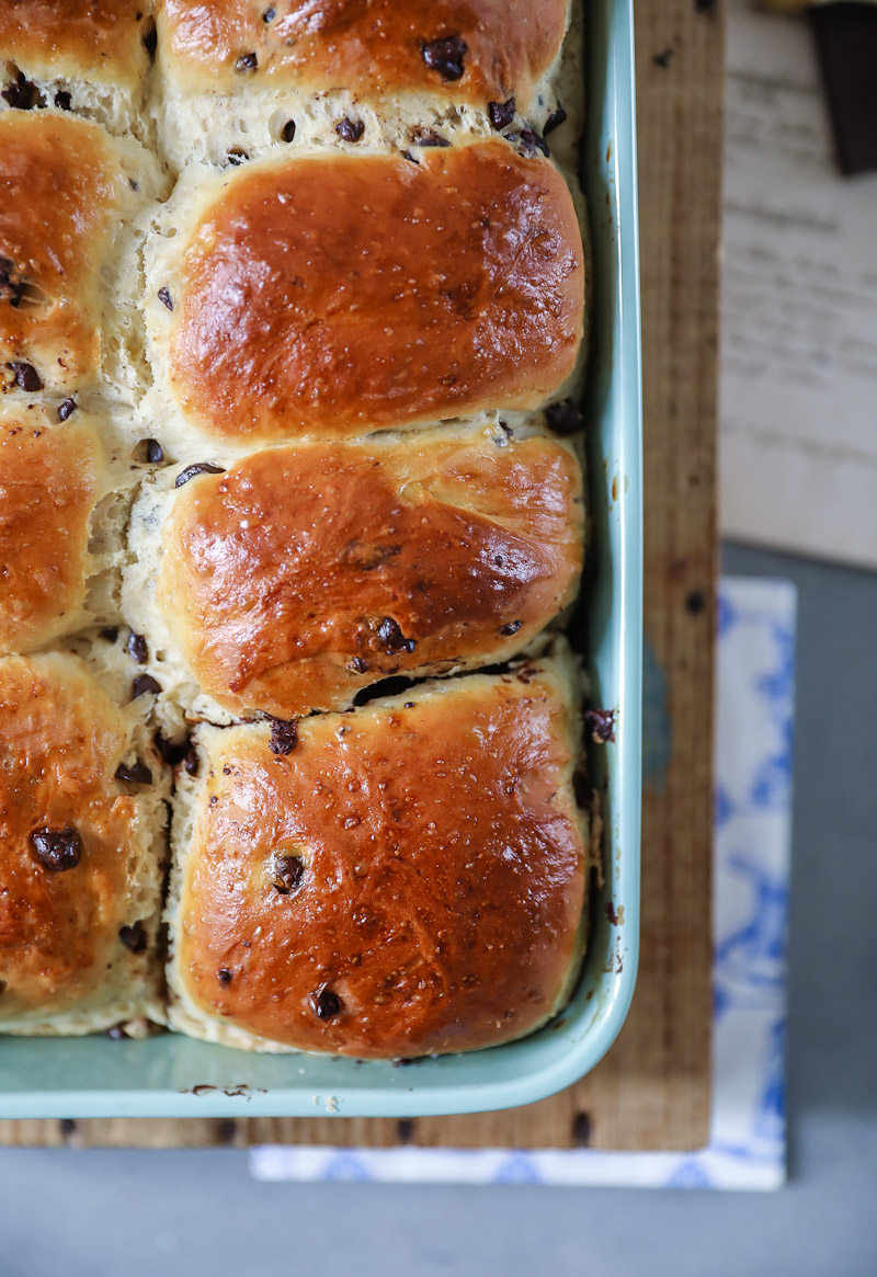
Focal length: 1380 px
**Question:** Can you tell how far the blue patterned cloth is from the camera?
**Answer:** about 29 centimeters

